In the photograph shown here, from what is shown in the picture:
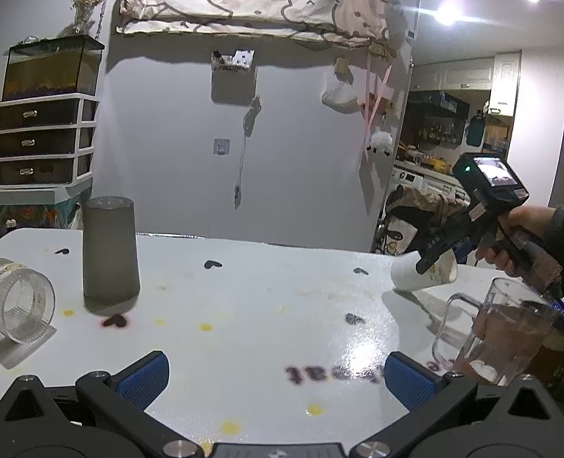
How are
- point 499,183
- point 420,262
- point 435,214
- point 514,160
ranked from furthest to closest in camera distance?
point 514,160 > point 435,214 > point 420,262 > point 499,183

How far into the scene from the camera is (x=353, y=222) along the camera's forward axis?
1300mm

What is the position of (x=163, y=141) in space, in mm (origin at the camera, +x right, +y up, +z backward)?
(-413, 321, -1076)

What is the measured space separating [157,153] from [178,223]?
27.0 centimetres

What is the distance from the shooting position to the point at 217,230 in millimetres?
1210

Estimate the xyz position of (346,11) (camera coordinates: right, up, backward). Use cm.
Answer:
(23.4, 81.4, -99.2)

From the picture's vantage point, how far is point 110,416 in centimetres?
6.4

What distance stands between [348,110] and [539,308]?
41.45 inches

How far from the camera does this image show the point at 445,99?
102.35 inches

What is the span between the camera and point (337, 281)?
1.654ft

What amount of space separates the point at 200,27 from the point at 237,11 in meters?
0.134

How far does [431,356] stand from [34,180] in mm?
1103

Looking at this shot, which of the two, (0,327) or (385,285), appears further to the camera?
(385,285)

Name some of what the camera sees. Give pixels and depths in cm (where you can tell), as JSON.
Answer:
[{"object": "grey tumbler", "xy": [111, 250], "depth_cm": 33.6}, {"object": "clear ribbed glass", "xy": [15, 304]}, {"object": "glass mug", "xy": [492, 331]}]

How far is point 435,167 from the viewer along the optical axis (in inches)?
107.99

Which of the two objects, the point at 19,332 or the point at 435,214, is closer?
the point at 19,332

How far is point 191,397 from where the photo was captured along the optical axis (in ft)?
0.772

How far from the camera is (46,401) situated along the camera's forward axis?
0.201 ft
